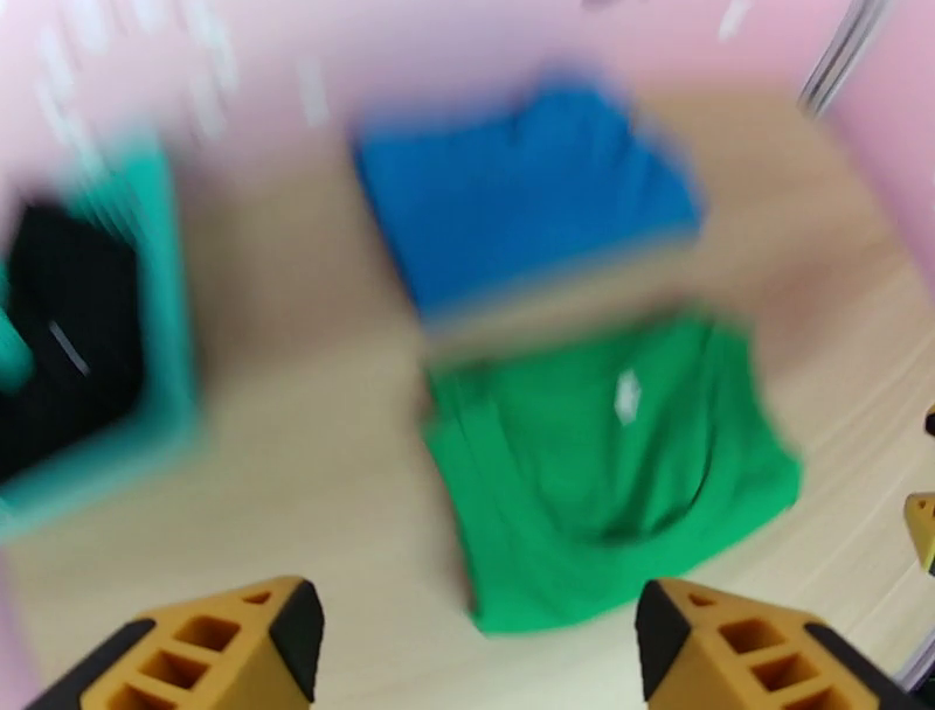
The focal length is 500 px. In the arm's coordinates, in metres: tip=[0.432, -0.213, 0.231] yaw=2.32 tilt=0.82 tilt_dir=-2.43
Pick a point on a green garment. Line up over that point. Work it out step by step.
Green garment: at (608, 468)
Where the gripper would land: (460, 556)
Error right in the picture ≈ 0.094 m
Error up in the picture ≈ 0.054 m
Picture right, in the arm's axes = (cos(yaw), sin(yaw)) = (cos(2.32), sin(2.32)) = (-0.681, 0.732)
Picture up, in the arm's axes = (-sin(yaw), cos(yaw)) = (-0.732, -0.681)
Move = error right × picture right + error up × picture up = 0.094 × (-0.681, 0.732) + 0.054 × (-0.732, -0.681) = (-0.104, 0.032) m
New position = tip + move = (0.432, -0.213) + (-0.104, 0.032) = (0.328, -0.181) m
Length of the move = √((-0.104)² + 0.032²) = 0.109 m
Already lined up (within 0.02 m)? 0.109 ≥ 0.02, so no
